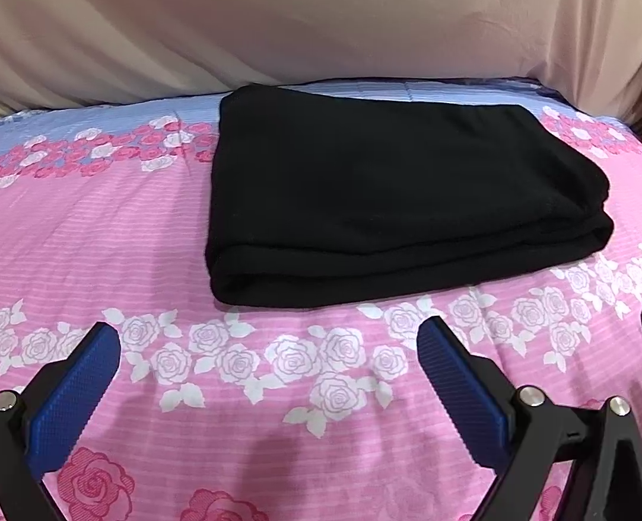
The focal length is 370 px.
Question: Work out how far the pink rose-print bedspread at pixel 91,245 is from the camera's viewpoint.
Answer: 21.9 centimetres

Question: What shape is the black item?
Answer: It is roughly rectangular with rounded corners.

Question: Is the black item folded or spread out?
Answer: The black item is folded.

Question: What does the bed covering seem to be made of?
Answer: It seems to be made of fabric.

Question: What depth would a depth sensor at the camera report for the spot at pixel 399,197?
Answer: 20.0 centimetres

